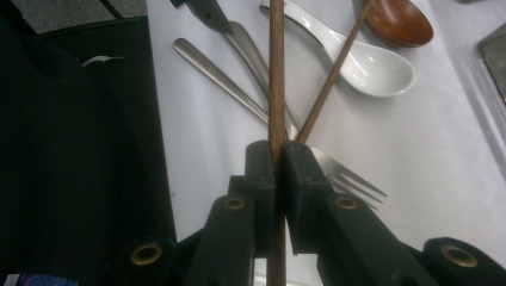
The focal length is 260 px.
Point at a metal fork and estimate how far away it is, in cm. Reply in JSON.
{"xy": [346, 181], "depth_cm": 18.4}
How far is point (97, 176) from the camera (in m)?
0.21
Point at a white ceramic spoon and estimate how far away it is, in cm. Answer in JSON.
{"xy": [376, 70], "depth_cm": 19.0}
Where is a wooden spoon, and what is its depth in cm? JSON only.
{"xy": [397, 20], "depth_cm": 19.8}
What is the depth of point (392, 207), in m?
0.18
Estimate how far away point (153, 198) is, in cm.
21.0
